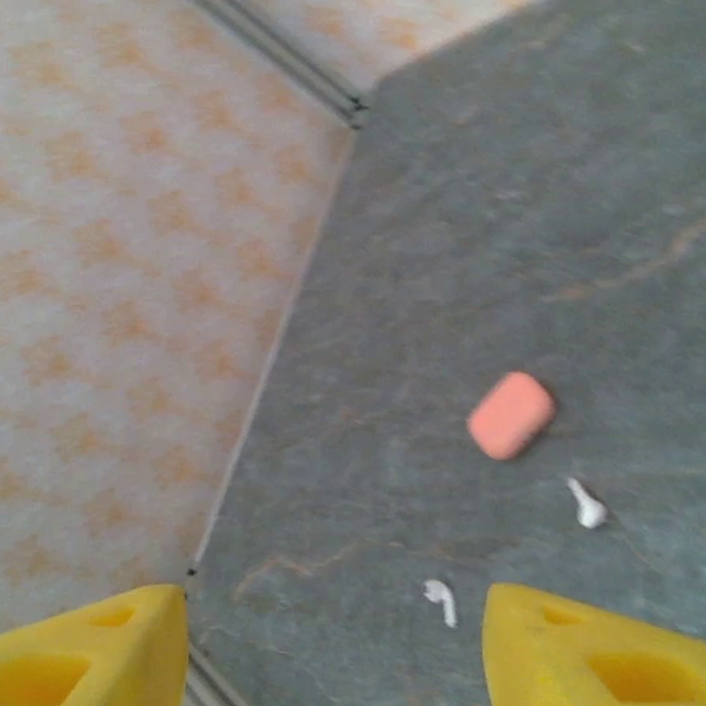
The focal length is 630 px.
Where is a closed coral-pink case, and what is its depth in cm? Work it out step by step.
Pixel: (510, 412)
Edge pixels: (479, 447), (542, 383)
Apparent size = √((542 − 479)² + (447 − 383)²) = 90 px
Actual size ≈ 6.1 cm
Distance = focal length × actual size / apparent size = 630 × 6.1 / 90 = 42.7 cm
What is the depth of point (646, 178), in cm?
43.0
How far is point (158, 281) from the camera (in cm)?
75.1
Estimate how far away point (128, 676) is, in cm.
6.9
